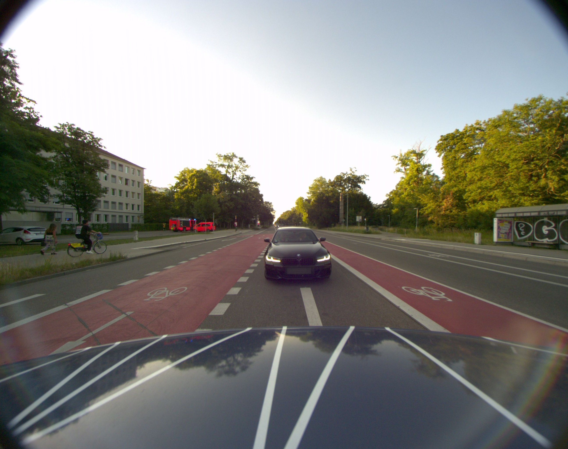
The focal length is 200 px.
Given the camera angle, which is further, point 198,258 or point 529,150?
point 529,150

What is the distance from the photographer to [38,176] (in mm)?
15050

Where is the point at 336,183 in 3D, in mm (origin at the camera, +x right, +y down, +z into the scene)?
(17622, -14690, 67951)

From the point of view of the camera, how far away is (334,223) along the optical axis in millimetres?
66861

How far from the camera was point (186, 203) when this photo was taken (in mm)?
59107

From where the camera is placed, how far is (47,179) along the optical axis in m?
15.4

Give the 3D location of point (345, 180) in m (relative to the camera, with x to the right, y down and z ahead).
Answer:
(19.72, -15.06, 65.64)

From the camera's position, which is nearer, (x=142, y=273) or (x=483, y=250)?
(x=142, y=273)

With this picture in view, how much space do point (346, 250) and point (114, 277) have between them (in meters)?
11.5

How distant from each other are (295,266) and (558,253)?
1746 cm

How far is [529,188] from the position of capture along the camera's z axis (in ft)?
71.8

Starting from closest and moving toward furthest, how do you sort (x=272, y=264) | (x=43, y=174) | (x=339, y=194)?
(x=272, y=264) < (x=43, y=174) < (x=339, y=194)

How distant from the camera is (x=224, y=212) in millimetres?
52917

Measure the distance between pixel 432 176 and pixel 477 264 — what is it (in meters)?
51.8

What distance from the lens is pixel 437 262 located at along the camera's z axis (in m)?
9.25

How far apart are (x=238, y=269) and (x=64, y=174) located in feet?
101

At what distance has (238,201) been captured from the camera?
2113 inches

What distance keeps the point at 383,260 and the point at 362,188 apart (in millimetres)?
69097

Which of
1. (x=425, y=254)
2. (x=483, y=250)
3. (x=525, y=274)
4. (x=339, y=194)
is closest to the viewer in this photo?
(x=525, y=274)

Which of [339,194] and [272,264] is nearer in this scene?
[272,264]

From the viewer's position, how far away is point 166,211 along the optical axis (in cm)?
5518

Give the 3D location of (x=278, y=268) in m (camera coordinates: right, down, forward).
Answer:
(-0.17, 1.05, 5.05)

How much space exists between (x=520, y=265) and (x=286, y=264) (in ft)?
37.6
